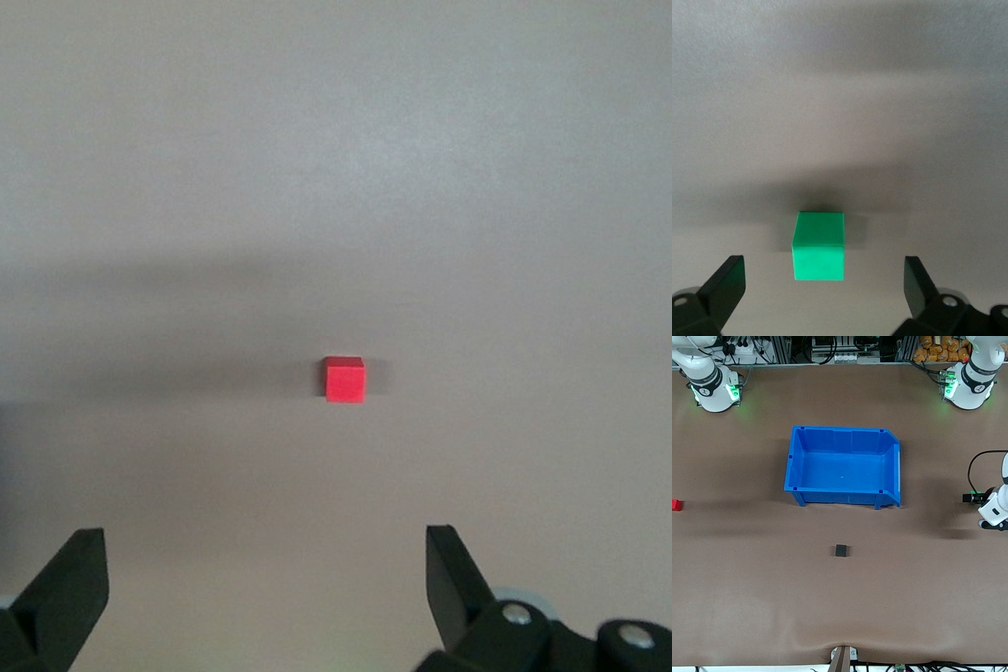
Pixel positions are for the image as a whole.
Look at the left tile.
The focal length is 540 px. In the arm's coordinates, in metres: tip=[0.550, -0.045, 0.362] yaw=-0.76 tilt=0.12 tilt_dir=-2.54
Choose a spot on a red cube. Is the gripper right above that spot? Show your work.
Red cube: at (345, 380)
Spot straight below the gripper: (296, 311)
Offset right in the picture ≈ 0.045 m
Offset up in the picture ≈ -0.061 m
Picture right, in the arm's axes = (cos(yaw), sin(yaw)) = (cos(-0.76), sin(-0.76)) = (0.725, -0.689)
Picture up, in the arm's axes = (-sin(yaw), cos(yaw)) = (0.689, 0.725)
Move = offset right × picture right + offset up × picture up = 0.045 × (0.725, -0.689) + (-0.061) × (0.689, 0.725) = (-0.009, -0.075) m
Goal = tip + move = (0.550, -0.045) + (-0.009, -0.075) = (0.541, -0.120) m
Length of the move = √((-0.009)² + (-0.075)²) = 0.076 m
Lined up (within 0.02 m)? 0.076 ≥ 0.02, so no
